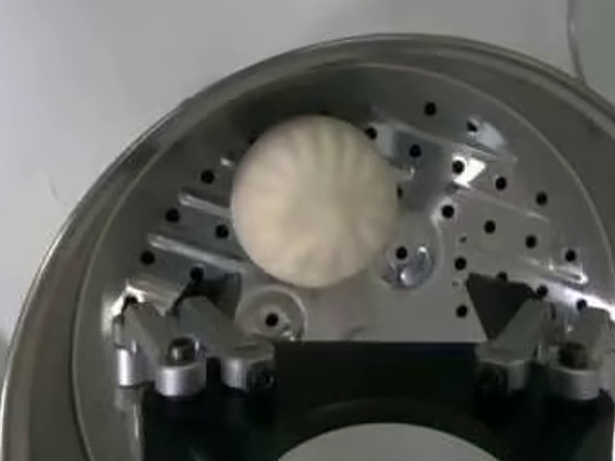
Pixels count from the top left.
**Question:** How wide does the hand have to open to take the round cream-white dough bun at pixel [312, 199]?
**Answer:** 7.3 cm

